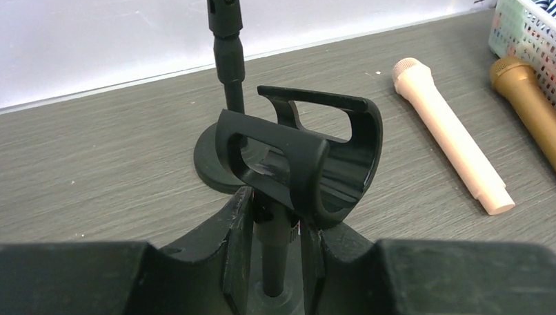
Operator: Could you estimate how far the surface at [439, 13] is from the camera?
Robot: Around 60.7 centimetres
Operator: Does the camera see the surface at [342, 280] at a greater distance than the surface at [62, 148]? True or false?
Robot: False
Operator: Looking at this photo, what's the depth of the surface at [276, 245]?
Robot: Around 15.4 centimetres
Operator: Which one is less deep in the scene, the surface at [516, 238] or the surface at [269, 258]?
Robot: The surface at [269, 258]
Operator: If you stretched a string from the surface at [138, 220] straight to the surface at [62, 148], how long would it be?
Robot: Around 15.2 centimetres
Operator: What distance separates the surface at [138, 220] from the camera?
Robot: Around 29.8 centimetres
